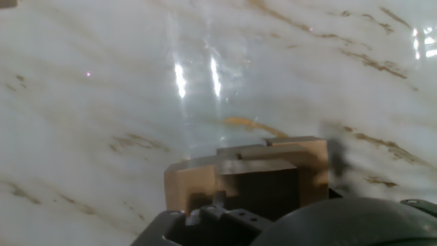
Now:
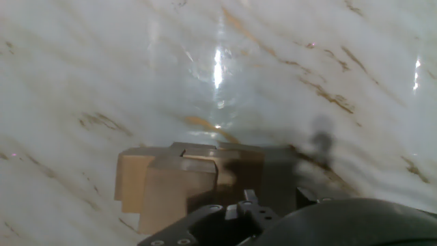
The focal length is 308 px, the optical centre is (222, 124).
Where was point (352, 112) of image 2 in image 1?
[406, 77]
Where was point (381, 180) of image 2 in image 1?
out of view
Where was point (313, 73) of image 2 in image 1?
[355, 42]
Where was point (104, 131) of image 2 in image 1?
[139, 152]
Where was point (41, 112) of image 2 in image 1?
[66, 145]
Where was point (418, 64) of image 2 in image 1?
out of view
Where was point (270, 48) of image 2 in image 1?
[302, 25]
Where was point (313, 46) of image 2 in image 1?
[348, 13]
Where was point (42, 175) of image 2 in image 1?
[80, 213]
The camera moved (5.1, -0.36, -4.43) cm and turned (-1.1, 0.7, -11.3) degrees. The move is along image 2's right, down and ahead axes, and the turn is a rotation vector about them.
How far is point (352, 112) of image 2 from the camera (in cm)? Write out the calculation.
Same point in image 1: (406, 77)
Lens distortion: small
Corrected for the turn = (406, 77) rotated by (1.1, -0.7, 11.3) degrees = (407, 108)
Parallax in x = 407 - 352 = 55 px
Pixels from centre = 407 - 222 = 185 px
Depth = (focal length * move right - pixels from centre * move ahead) / parallax = (308 * 5.1 - 185 * (-4.43)) / 55 = (1570.8 - (-819.55)) / 55 = 2390.35 / 55 = 43.5 cm
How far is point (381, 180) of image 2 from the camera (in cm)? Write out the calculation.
Same point in image 1: out of view, so can't triangulate
Estimated depth ≈ 44.0 cm
